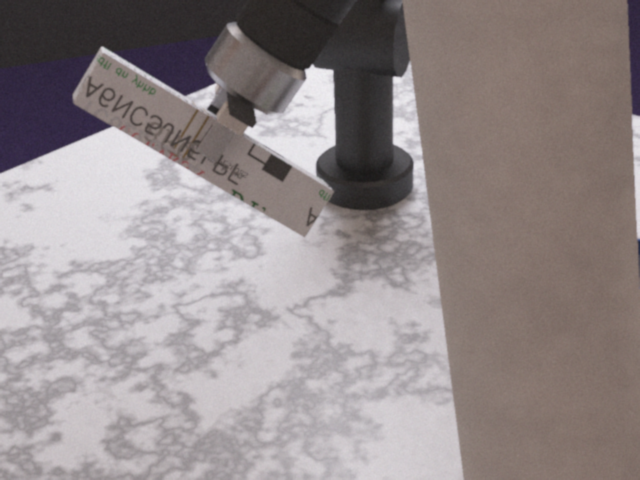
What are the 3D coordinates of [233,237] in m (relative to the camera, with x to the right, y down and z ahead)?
(-0.092, -0.003, 1.184)

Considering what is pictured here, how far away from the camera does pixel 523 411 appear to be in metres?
0.373

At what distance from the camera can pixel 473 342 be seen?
1.225 ft

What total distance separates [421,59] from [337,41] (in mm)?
810

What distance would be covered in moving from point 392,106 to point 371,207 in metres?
0.112

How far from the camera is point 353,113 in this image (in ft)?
3.885

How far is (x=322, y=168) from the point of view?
4.049 ft

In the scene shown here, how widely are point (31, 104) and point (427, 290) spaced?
2.916 m

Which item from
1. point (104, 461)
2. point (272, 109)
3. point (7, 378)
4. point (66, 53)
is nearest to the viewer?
point (272, 109)

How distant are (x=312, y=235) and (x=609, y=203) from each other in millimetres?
842

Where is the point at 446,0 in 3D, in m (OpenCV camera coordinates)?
(0.036, -0.069, 0.321)

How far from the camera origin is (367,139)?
119.8 cm

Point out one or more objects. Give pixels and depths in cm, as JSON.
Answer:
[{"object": "box", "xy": [185, 131], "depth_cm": 80.4}]

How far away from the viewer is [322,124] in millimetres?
1408

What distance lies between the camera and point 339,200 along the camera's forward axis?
122.1 centimetres

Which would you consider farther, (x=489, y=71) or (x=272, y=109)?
(x=272, y=109)

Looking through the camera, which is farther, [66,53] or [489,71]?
[66,53]

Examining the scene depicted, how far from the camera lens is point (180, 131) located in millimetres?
803
